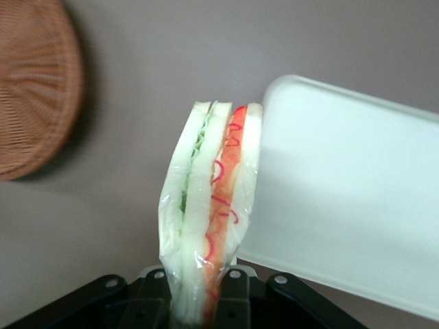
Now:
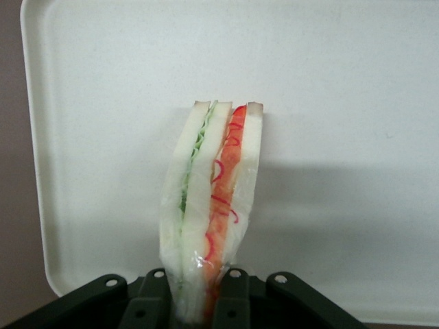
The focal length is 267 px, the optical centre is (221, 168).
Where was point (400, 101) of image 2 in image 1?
out of view
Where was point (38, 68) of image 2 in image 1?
hidden
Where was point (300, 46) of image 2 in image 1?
[415, 145]
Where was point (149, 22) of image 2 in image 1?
[333, 109]
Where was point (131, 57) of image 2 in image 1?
[316, 125]
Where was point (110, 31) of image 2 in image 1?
[309, 108]
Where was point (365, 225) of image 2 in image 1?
[420, 254]
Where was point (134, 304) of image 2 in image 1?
on the gripper
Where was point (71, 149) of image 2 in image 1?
[262, 166]
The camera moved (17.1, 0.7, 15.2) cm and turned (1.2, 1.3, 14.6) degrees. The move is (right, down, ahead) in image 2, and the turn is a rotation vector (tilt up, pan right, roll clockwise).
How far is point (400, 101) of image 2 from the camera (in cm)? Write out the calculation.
In image 1: out of view, so can't triangulate
Estimated depth ≈ 20.2 cm
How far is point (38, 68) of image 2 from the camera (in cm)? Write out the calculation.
In image 1: hidden, so can't triangulate
Estimated depth ≈ 20.9 cm
